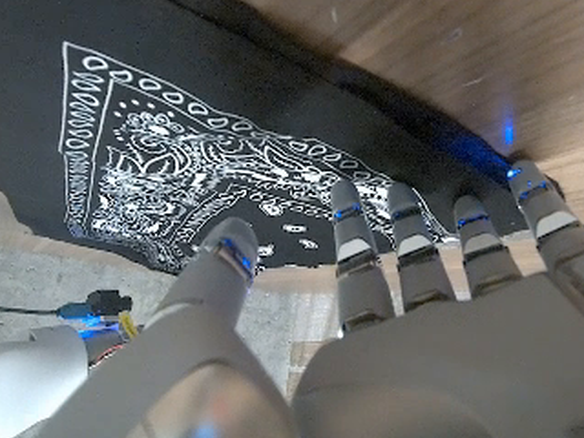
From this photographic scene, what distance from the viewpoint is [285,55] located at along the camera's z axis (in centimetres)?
13.2

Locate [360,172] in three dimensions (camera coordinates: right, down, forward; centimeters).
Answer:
(3.2, -2.0, 18.2)

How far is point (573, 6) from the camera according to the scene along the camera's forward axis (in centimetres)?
9.5

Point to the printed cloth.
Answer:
(141, 134)

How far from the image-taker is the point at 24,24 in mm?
142

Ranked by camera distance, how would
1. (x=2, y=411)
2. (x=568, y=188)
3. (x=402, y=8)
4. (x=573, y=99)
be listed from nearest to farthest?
(x=402, y=8), (x=573, y=99), (x=568, y=188), (x=2, y=411)

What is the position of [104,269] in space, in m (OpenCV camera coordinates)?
(-0.348, 0.086, 0.842)

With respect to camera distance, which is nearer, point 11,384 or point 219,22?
point 219,22

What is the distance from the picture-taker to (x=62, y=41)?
0.144 meters

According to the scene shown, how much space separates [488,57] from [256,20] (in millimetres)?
73

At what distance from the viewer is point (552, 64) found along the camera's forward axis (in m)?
0.116

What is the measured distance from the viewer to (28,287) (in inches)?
30.71

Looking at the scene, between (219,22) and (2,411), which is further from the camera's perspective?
(2,411)

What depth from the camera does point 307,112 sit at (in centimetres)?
15.1

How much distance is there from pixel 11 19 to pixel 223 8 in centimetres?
7.1

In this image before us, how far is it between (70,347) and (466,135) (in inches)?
14.94

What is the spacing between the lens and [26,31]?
0.144 m

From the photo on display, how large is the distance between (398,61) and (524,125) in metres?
0.064
